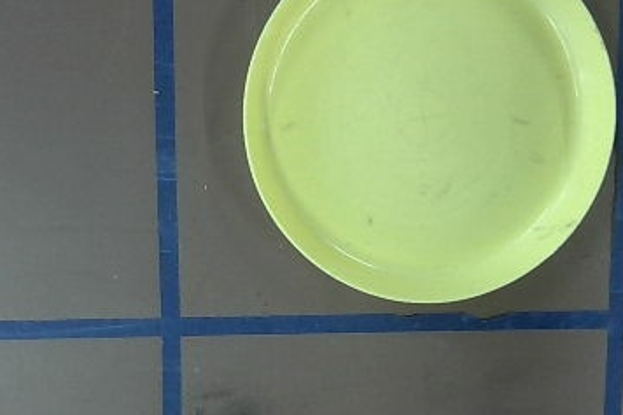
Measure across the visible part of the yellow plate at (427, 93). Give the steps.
Physical span ~ 18.7 cm
Edges: (244, 112), (613, 112)
Apparent span = 613 - 244 = 369 px
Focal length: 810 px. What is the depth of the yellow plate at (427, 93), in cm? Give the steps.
Distance = focal length * physical span / apparent span = 810 * 18.7 / 369 = 41.0 cm
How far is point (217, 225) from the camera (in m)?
0.417
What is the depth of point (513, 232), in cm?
42.3
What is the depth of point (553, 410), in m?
0.442
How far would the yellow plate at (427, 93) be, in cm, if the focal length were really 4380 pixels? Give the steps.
Distance = focal length * physical span / apparent span = 4380 * 18.7 / 369 = 222.0 cm
